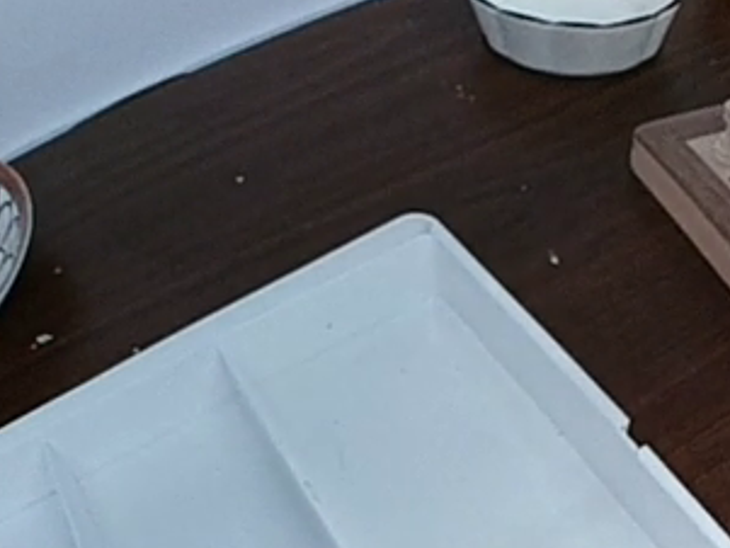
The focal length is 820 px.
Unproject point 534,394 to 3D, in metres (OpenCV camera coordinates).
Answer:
(0.067, 0.047, 0.315)

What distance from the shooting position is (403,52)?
0.523 m

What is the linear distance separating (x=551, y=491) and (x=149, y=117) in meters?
0.353

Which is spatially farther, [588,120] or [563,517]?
[588,120]

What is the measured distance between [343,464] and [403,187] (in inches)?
6.65

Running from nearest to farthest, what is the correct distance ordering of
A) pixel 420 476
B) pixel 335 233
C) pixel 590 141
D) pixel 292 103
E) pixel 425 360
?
pixel 420 476 → pixel 425 360 → pixel 335 233 → pixel 590 141 → pixel 292 103

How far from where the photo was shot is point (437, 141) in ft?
1.479

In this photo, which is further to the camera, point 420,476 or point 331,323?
point 331,323

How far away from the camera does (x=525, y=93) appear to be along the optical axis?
0.474m

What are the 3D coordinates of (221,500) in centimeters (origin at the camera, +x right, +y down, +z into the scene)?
(-5.6, 8.8, 30.6)

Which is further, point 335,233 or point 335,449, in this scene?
point 335,233

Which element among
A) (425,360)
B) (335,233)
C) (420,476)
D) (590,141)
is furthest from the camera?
(590,141)

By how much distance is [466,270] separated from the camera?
1.063 ft

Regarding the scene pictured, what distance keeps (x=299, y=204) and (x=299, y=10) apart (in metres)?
0.233

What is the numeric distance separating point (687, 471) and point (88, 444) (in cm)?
23.9

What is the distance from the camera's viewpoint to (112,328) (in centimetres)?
38.4

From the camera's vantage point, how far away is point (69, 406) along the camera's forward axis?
303 mm

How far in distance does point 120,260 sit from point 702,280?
291mm

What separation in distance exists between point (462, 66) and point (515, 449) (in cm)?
28.0

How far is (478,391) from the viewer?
326 millimetres

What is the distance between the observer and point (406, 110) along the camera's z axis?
0.476 meters

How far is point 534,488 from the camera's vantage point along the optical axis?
293mm

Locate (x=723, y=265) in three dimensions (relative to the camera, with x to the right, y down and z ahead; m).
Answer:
(0.165, -0.007, 0.351)
